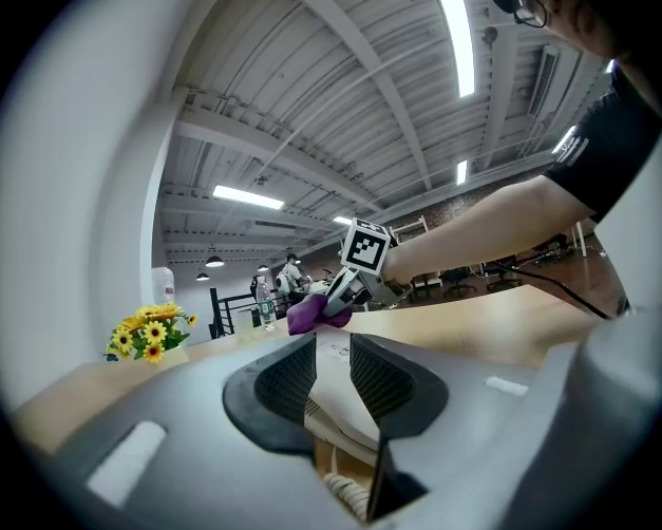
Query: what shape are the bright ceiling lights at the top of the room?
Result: long and rectangular
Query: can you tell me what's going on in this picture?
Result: a wide fisheye view past a gripper's black jaws shows a person's arm reaching over a wooden table with a device touching something purple, with yellow flowers and a bottle nearby in a big room with an exposed ceiling.
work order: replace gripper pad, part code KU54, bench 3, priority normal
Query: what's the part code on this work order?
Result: KU54
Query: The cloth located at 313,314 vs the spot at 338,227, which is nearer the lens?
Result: the cloth located at 313,314
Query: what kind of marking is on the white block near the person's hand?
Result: it has a black-and-white square pattern that looks like a fiducial marker.
